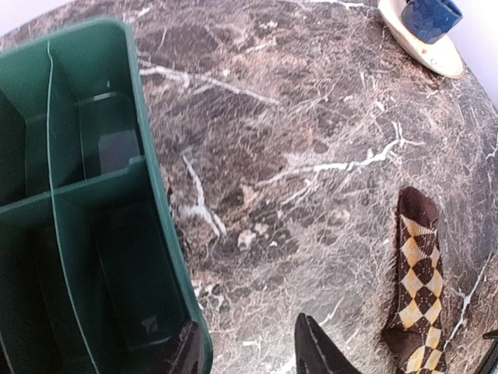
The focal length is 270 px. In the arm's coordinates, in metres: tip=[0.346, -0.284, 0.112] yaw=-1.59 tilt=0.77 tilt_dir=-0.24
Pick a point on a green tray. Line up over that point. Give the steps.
Green tray: at (96, 286)
Where the gripper would land: (218, 302)
Offset right in the picture ≈ -0.085 m
Offset up in the picture ≈ 0.008 m
Picture right, in the arm's axes = (cos(yaw), sin(yaw)) = (cos(-1.59), sin(-1.59)) = (-0.019, -1.000)
Picture up, in the arm's axes = (-sin(yaw), cos(yaw)) = (1.000, -0.019)
Move = offset right * picture right + offset up * picture up = -0.085 * (-0.019, -1.000) + 0.008 * (1.000, -0.019) = (0.010, 0.085) m
Goal = tip + move = (0.346, -0.284) + (0.010, 0.085) = (0.356, -0.199) m
Distance to move = sqrt(0.010^2 + 0.085^2) = 0.086 m
Lined up before the move (within 0.02 m)? 0.086 >= 0.02, so no
